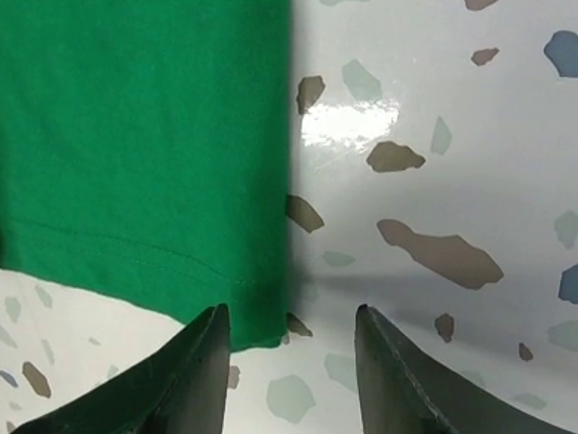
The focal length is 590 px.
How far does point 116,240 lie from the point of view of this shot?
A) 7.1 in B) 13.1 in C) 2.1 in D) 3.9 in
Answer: A)
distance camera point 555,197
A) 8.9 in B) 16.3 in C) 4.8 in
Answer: C)
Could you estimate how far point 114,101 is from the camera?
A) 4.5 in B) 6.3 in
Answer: B)
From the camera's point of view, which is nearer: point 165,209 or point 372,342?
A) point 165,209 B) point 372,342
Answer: B)
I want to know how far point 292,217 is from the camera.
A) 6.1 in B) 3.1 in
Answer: A)
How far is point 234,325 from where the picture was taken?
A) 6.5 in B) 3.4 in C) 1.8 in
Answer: A)
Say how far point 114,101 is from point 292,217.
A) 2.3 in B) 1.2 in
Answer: A)
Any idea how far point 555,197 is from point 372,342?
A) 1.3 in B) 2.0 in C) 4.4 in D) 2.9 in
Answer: B)
